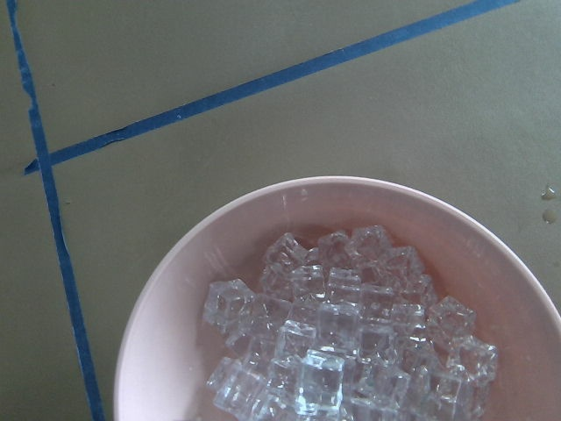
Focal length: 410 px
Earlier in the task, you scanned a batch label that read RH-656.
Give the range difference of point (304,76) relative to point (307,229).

5.3cm

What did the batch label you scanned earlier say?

The batch label said RH-656.

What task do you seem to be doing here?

Handling clear cubes in a bowl

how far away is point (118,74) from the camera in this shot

31.5cm

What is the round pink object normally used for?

Holding food or small items

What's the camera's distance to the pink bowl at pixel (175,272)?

20.0cm

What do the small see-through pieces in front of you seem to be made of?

Clear plastic or ice

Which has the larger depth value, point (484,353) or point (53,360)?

Point (53,360)

